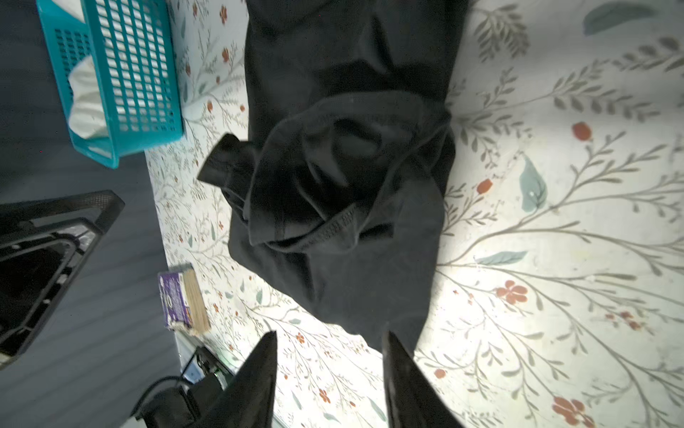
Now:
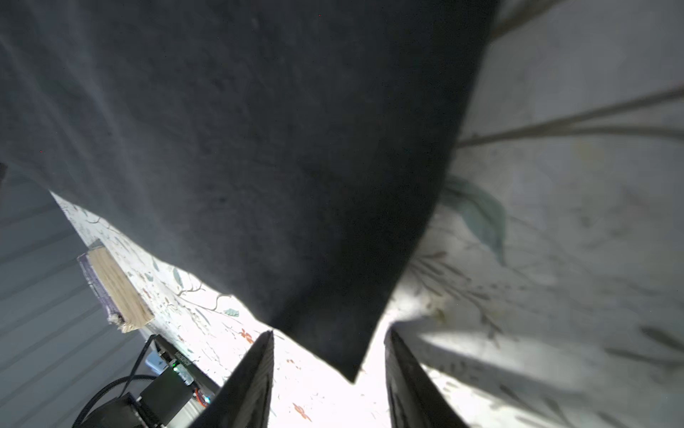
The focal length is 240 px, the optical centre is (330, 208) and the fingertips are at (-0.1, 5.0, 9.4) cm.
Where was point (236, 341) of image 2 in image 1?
[289, 343]
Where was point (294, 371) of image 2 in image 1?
[327, 360]
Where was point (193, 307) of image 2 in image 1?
[261, 318]
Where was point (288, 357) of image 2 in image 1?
[325, 349]
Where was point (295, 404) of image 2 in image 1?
[320, 390]
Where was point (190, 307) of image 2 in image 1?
[258, 319]
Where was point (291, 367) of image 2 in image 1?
[326, 358]
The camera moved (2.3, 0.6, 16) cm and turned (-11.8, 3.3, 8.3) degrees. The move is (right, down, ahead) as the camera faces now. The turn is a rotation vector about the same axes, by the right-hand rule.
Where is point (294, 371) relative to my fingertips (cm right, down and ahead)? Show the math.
In image 1: (327, 360)
Lens distortion: small, but non-square pixels can throw off triangulation
Estimated depth ≈ 16.4 cm
Right of the camera ≈ -2.5 cm
Down from the camera ≈ 10.4 cm
Offset = (right, down, depth) − fingertips = (-2.5, 10.4, 16.4) − (-0.1, 5.0, 9.4) = (-2.4, 5.4, 7.0) cm
Between the fingers? no
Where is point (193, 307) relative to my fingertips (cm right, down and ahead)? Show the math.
In image 1: (261, 318)
Lens distortion: small
Without the rotation = (261, 318) rotated by (11.8, -3.3, -8.3) degrees = (264, 273)
Parallax in x = 264 − 193 = 71 px
Pixels from centre = 264 − 330 = -66 px
Depth = (focal length × move right − pixels from centre × move ahead) ÷ parallax = (240 × 2.3 − (-66) × 16) ÷ 71 = (552 − (-1056)) ÷ 71 = 1608 ÷ 71 = 22.6 cm
Right of the camera ≈ -12.9 cm
Down from the camera ≈ 8.8 cm
Offset = (right, down, depth) − fingertips = (-12.9, 8.8, 22.6) − (-0.1, 5.0, 9.4) = (-12.8, 3.8, 13.2) cm
Between the fingers? no
